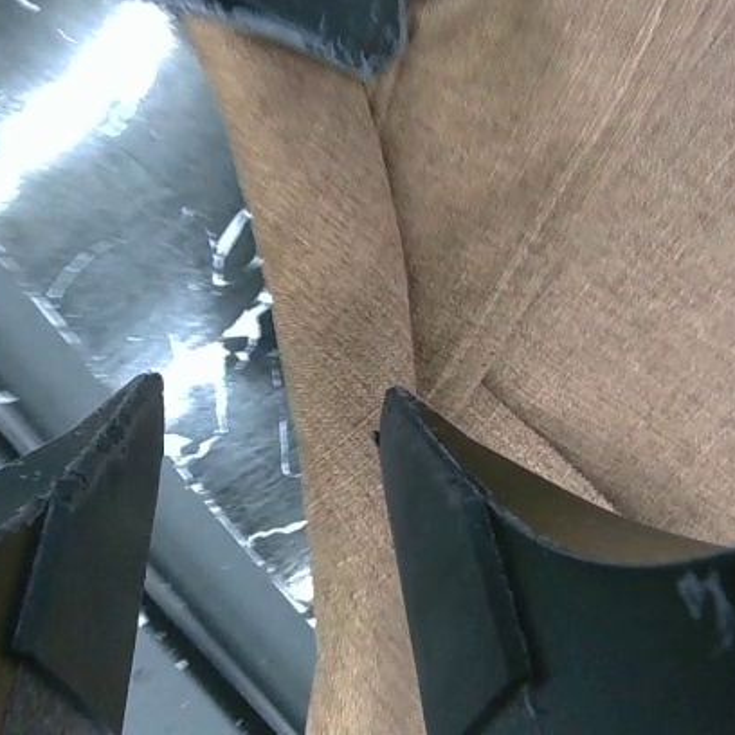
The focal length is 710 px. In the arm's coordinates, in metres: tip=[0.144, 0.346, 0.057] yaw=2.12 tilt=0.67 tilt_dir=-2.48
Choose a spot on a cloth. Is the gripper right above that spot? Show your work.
Cloth: pixel (562, 229)
Where the gripper would land: (274, 367)
Gap right in the image ~ 0.070 m
Gap up in the image ~ 0.034 m
Image right, in the arm's axes = (cos(yaw), sin(yaw)) = (cos(2.12), sin(2.12)) = (-0.522, 0.853)
Image up, in the arm's axes = (-sin(yaw), cos(yaw)) = (-0.853, -0.522)
Move = gap right * image right + gap up * image up = 0.070 * (-0.522, 0.853) + 0.034 * (-0.853, -0.522) = (-0.066, 0.042) m
Target = tip + move = (0.144, 0.346) + (-0.066, 0.042) = (0.078, 0.388) m
Length of the move = sqrt((-0.066)**2 + 0.042**2) = 0.078 m
Lined up (within 0.02 m)? 0.078 >= 0.02, so no
